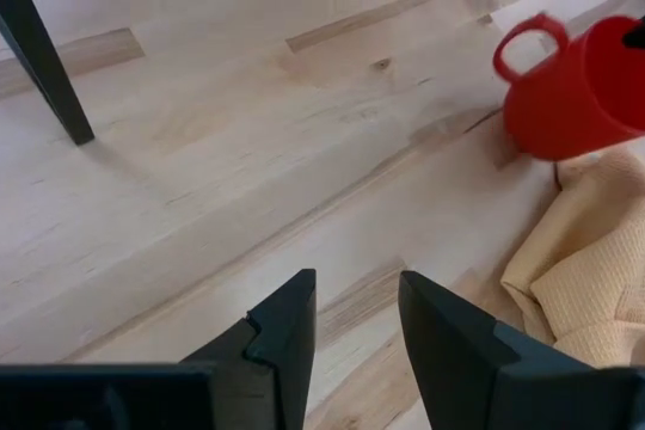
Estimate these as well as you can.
Question: On which side, left or right, of the fingers is the red mug?
(1) right (2) left
Answer: 1

Question: What's the camera's distance to the red mug?
(1) 14.7 centimetres (2) 25.6 centimetres
Answer: 2

